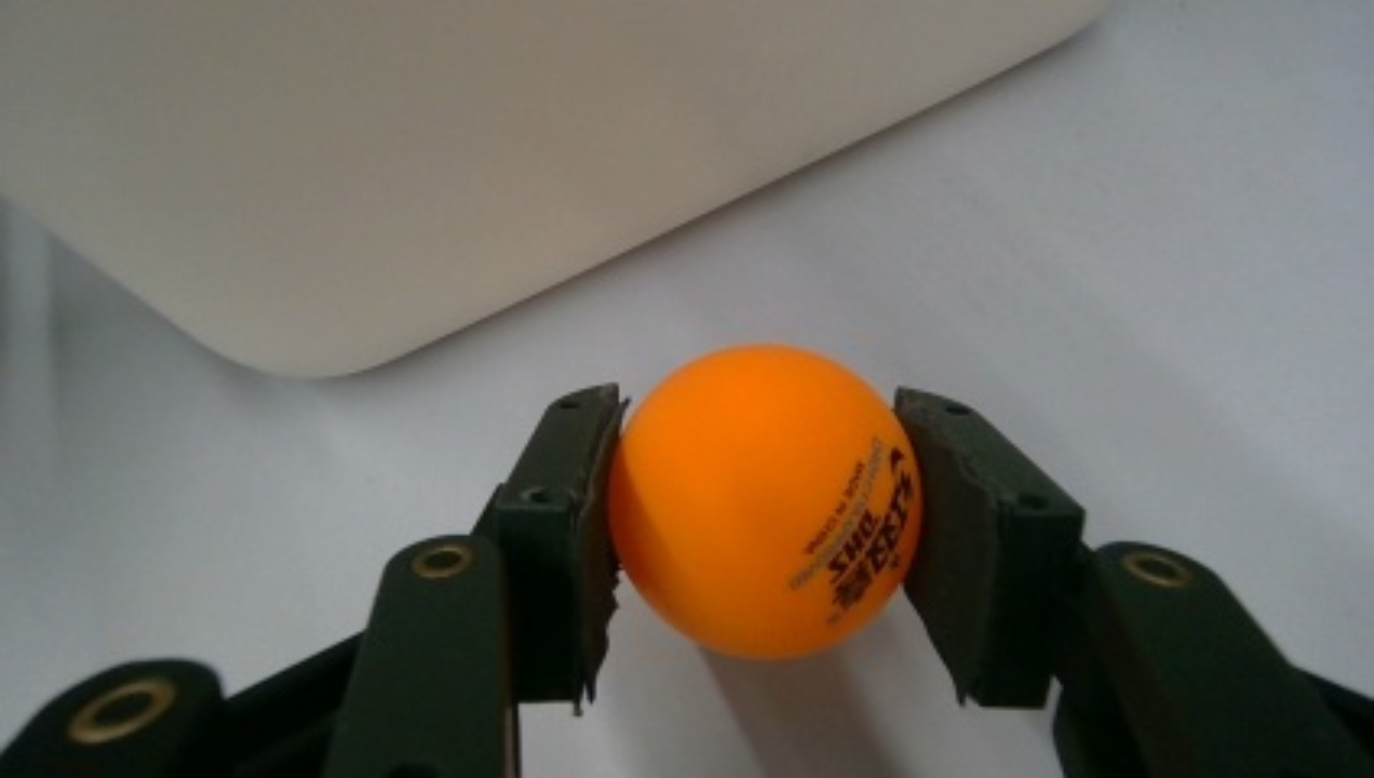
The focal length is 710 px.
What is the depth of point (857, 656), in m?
0.118
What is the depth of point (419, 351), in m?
0.161
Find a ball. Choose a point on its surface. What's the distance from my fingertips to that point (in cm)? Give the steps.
Where the fingertips would meet: at (741, 429), depth ≈ 11.2 cm
Ball: at (766, 478), depth ≈ 6.5 cm
Ahead = object depth - fingertip depth = 6.5 - 11.2 = -4.7 cm
Right of the fingertips ≈ -0.1 cm
Down from the fingertips ≈ 0.2 cm
Total distance = √(ahead² + right² + down²) = √((-4.7)² + (-0.1)² + 0.2²) = 4.7 cm
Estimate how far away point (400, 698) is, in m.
0.050
